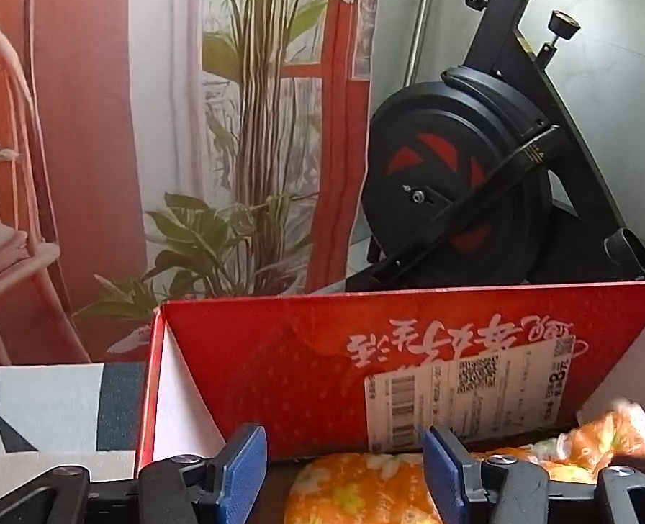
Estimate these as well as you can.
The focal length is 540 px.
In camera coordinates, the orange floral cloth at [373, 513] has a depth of 0.24 meters.
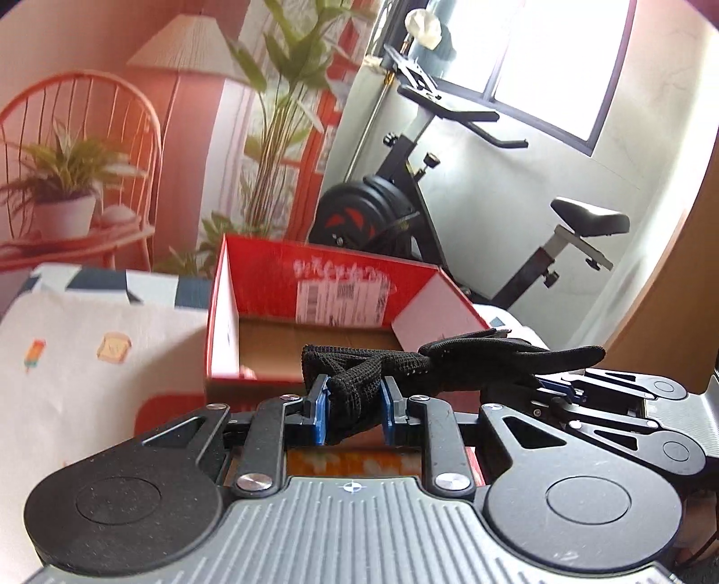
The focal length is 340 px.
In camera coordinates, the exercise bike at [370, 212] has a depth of 1.17 meters.
